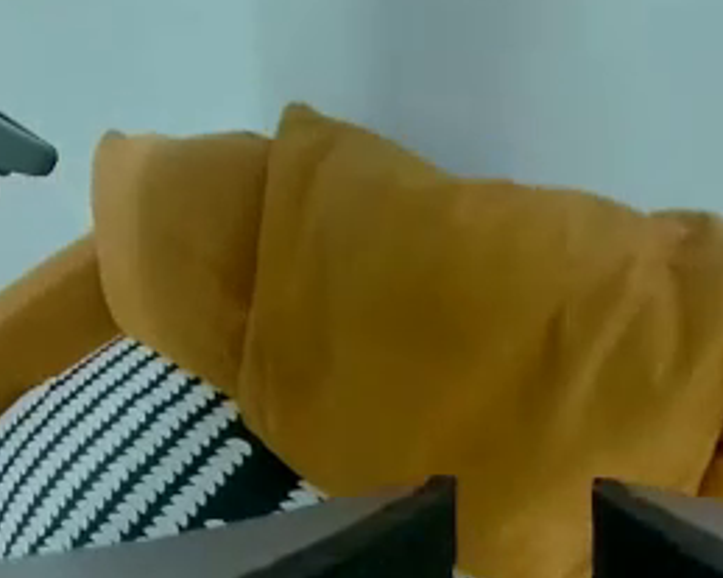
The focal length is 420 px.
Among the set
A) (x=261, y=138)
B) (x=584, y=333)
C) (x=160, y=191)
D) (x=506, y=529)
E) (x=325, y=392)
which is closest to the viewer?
(x=584, y=333)

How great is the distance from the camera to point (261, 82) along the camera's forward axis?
60.6 cm

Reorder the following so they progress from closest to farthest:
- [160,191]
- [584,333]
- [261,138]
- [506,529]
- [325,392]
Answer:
[584,333]
[506,529]
[325,392]
[261,138]
[160,191]

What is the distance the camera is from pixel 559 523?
9.68 inches

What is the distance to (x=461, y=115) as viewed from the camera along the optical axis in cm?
42.6

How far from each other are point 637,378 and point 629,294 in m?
0.051

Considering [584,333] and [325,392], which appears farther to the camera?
[325,392]

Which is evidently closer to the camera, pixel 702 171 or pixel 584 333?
pixel 584 333

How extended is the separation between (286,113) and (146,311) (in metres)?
0.429

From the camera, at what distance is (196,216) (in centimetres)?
51.3

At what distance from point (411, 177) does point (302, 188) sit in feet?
0.362

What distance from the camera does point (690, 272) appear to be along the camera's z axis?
7.69 inches

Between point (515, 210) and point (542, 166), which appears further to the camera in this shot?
point (542, 166)

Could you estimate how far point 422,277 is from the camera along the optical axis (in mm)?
285

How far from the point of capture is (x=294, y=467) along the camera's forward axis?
1.488 ft

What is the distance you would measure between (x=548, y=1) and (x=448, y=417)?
36.2cm

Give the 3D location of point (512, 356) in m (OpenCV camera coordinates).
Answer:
(0.091, 0.043, 0.249)

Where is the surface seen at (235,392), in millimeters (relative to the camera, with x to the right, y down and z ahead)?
(-179, 142, 614)

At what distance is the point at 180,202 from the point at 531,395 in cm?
46.6

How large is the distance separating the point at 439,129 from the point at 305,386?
0.998 ft

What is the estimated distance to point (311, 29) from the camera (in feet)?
1.632

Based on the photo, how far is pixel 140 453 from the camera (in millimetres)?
601

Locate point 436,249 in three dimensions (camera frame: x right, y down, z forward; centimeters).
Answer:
(4.9, -2.6, 27.7)
